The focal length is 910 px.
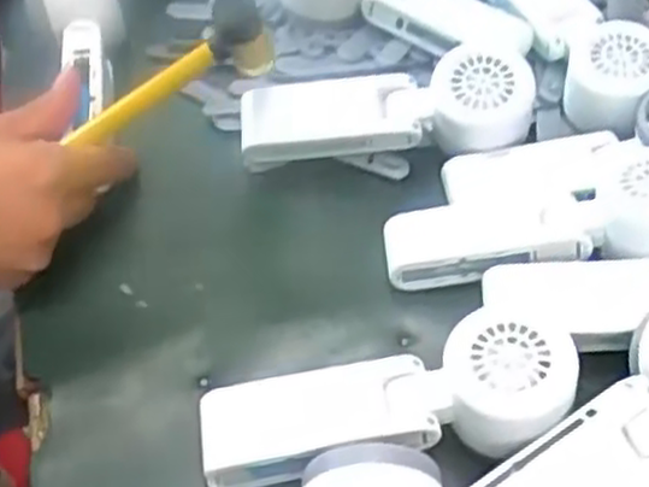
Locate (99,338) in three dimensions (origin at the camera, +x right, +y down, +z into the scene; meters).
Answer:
(-0.114, 0.048, 0.462)

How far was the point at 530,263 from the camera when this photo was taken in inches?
17.97

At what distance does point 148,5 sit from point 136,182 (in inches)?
6.86

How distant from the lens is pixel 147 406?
43.1 centimetres

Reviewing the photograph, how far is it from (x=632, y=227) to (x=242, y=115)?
0.776 feet

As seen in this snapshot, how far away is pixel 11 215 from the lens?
1.393 ft

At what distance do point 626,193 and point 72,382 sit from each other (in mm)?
291

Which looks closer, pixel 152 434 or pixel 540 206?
pixel 152 434

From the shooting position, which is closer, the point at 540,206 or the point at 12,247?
the point at 12,247

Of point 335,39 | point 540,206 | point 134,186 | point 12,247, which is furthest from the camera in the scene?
point 335,39

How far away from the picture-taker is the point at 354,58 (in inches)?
23.38

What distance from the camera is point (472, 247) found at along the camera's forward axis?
46.7 centimetres

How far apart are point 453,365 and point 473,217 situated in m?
0.107

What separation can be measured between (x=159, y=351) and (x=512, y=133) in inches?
9.09

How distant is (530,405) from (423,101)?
209mm

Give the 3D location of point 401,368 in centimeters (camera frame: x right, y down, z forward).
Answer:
(3.5, 5.6, 40.9)

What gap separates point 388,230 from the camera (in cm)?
47.9

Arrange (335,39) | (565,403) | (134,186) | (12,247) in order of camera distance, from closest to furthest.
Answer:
(565,403) → (12,247) → (134,186) → (335,39)

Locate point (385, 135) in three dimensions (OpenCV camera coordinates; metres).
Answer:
(0.035, -0.062, 0.521)

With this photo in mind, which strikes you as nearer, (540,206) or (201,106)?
(540,206)

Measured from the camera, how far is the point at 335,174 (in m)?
0.539

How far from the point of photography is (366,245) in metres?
0.495

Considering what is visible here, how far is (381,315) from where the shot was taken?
47.0 centimetres
